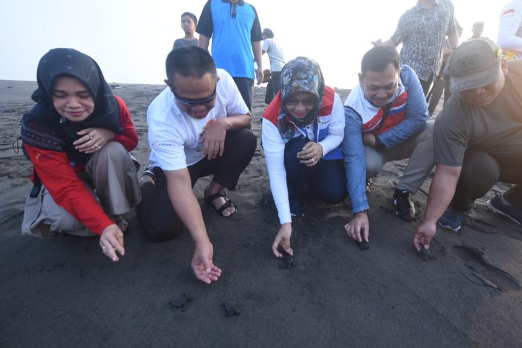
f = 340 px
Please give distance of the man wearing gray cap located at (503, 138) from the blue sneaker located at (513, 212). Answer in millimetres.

~430 millimetres

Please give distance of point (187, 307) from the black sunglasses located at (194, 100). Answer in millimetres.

~745 millimetres

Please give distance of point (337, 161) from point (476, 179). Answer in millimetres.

~628 millimetres

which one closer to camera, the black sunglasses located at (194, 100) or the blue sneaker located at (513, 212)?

the black sunglasses

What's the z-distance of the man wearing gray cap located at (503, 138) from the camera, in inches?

~57.4 inches

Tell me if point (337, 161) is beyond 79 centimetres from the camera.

yep

